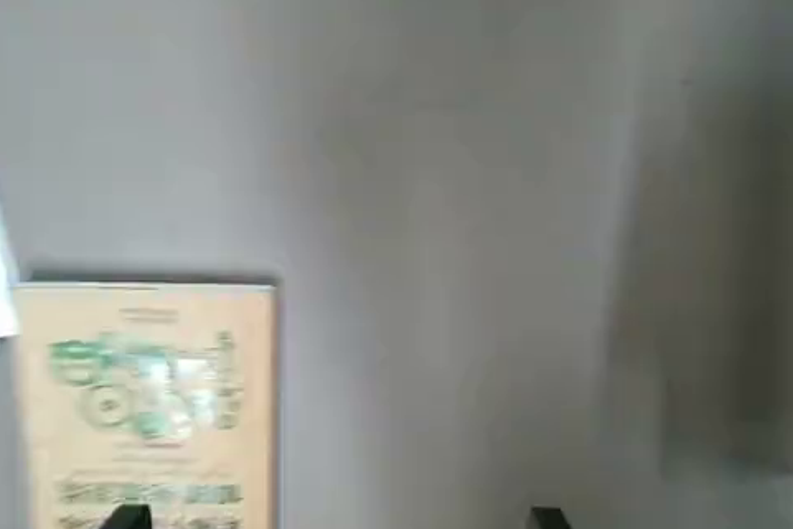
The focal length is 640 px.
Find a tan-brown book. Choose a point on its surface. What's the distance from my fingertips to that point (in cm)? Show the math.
Where the fingertips would meet: pixel (344, 516), depth ≈ 15.6 cm
Tan-brown book: pixel (147, 432), depth ≈ 45.7 cm
Forward = object depth - fingertip depth = 45.7 - 15.6 = 30.1 cm
Right of the fingertips ≈ -15.7 cm
Down from the fingertips ≈ 3.8 cm
Straight-line distance = sqrt(forward^2 + right^2 + down^2) = sqrt(30.1^2 + (-15.7)^2 + 3.8^2) = 34.2 cm
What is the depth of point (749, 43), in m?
0.448
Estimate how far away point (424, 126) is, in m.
0.436
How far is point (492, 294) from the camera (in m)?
0.474
